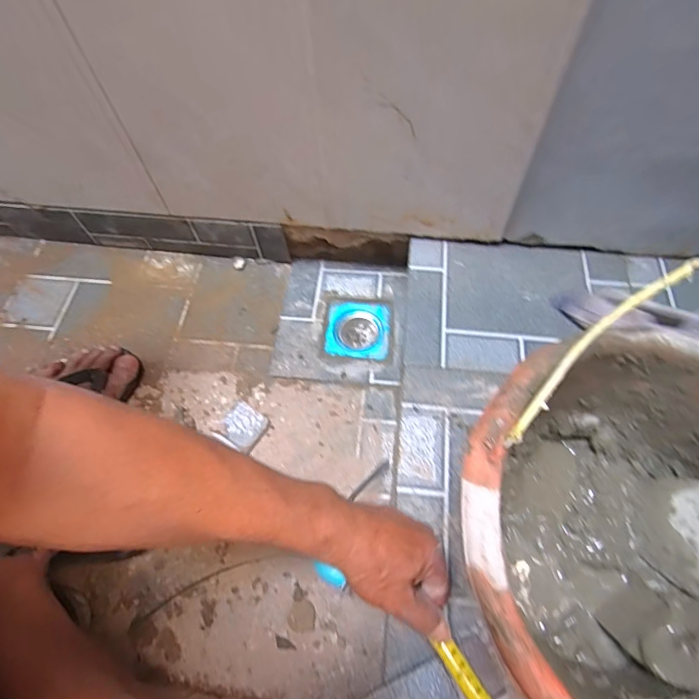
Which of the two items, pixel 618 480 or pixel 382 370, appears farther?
pixel 382 370

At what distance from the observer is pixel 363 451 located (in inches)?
23.19

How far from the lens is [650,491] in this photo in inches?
16.17

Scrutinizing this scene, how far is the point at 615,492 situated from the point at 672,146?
15.34 inches

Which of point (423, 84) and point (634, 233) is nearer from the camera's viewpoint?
point (423, 84)

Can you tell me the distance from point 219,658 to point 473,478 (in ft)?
1.276

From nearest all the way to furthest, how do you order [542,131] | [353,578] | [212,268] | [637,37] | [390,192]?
1. [353,578]
2. [637,37]
3. [542,131]
4. [390,192]
5. [212,268]

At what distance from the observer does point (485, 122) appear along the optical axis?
48.6cm

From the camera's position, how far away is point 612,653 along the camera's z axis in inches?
14.66

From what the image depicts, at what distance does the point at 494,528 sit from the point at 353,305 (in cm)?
47.5

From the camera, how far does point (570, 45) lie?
1.348 ft

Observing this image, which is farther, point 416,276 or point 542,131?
point 416,276

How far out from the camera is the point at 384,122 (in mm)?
500

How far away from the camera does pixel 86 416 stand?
25.9 centimetres

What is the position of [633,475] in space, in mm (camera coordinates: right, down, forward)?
(275, 122, 422)

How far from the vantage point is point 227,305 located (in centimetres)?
70.8

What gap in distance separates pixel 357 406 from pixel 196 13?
0.491m

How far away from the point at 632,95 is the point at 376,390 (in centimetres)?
44.7

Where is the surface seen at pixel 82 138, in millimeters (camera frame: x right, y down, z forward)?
(-370, -293, 604)

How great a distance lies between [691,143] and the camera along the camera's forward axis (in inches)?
19.14

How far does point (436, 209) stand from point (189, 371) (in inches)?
16.82

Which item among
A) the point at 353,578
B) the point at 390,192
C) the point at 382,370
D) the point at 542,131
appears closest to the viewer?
the point at 353,578

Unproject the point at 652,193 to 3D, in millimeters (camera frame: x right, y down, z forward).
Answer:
(384, -197, 552)
